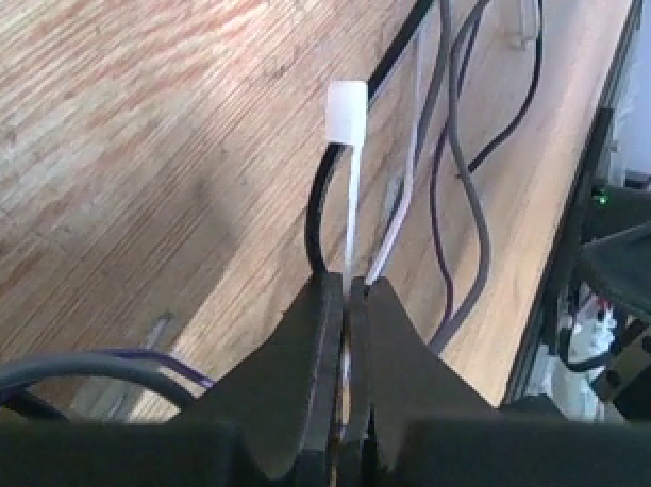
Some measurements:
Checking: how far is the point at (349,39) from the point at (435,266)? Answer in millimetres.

About 122 mm apart.

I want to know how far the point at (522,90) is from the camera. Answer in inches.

Somewhere near 14.3 in.

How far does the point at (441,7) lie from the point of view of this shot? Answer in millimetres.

Its depth is about 238 mm.

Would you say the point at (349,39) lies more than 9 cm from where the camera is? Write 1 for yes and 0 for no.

1

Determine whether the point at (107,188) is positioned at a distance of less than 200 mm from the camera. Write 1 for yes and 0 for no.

1

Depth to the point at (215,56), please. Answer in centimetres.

13.6 cm or so.

